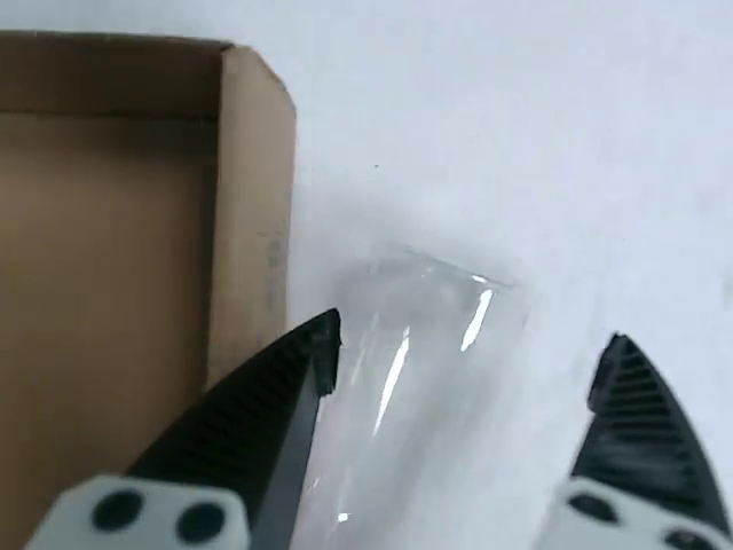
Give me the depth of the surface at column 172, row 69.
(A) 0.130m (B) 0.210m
(A)
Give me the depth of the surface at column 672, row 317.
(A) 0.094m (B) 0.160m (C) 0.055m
(B)
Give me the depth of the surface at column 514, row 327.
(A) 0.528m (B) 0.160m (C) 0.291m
(B)
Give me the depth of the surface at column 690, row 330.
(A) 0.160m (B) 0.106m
(A)
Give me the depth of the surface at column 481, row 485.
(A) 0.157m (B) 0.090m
(A)
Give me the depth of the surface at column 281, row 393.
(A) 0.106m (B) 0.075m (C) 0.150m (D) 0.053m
(A)
